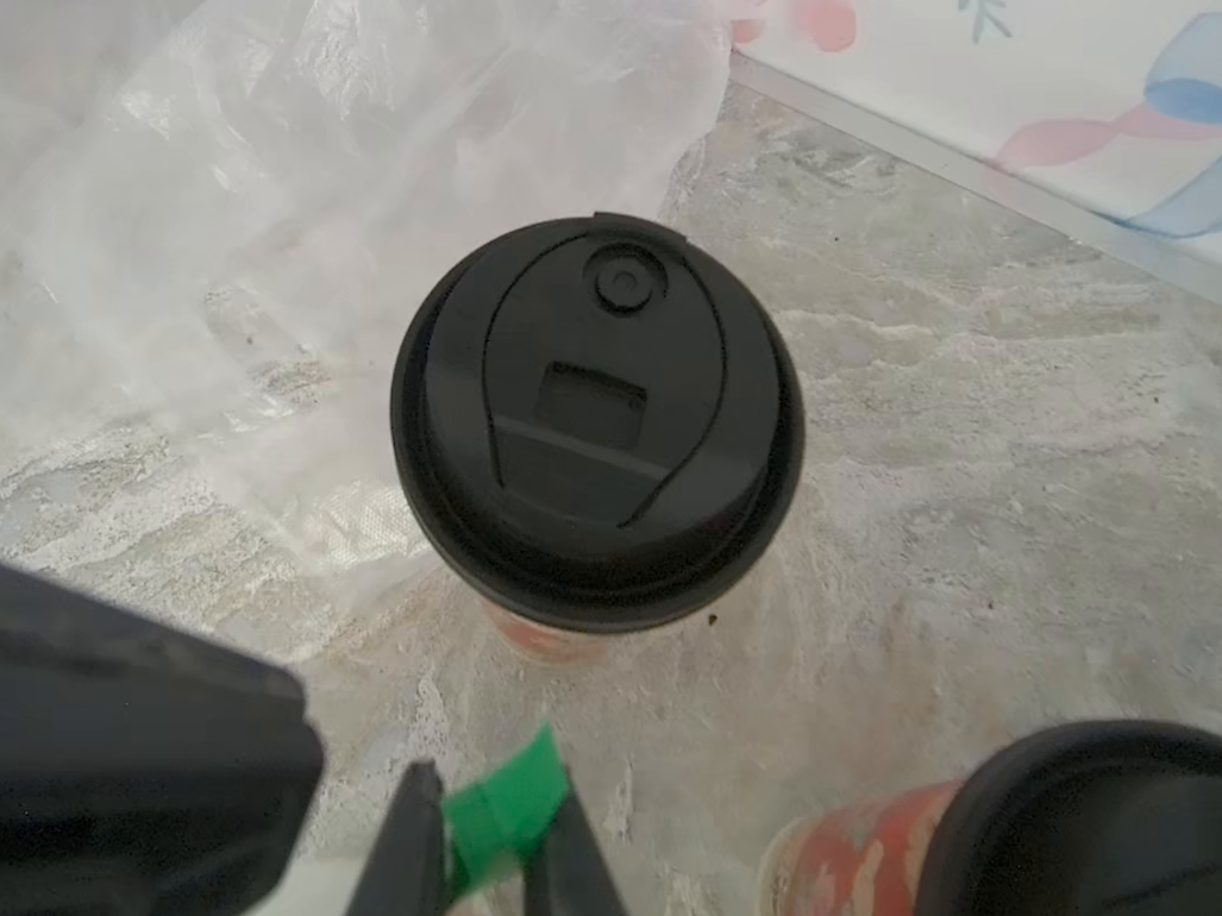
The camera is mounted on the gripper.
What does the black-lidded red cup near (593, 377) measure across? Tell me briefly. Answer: The width of the black-lidded red cup near (593, 377) is 8.6 centimeters.
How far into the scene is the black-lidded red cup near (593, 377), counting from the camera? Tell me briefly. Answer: The z-distance from the camera to the black-lidded red cup near (593, 377) is 17.0 centimeters.
